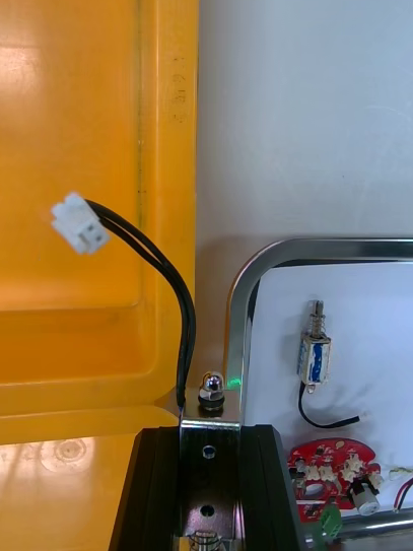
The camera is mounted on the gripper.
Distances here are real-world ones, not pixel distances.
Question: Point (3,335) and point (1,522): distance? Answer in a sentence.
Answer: I get 0.145 meters.

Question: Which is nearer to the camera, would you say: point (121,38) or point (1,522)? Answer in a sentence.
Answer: That's point (121,38).

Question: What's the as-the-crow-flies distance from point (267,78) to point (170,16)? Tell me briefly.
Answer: Approximately 0.090 meters.

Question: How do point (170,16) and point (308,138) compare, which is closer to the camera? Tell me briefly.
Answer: Going with point (170,16).

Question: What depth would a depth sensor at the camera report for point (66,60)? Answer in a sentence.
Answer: Its depth is about 0.189 meters.

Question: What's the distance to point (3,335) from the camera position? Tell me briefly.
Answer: Approximately 0.202 meters.

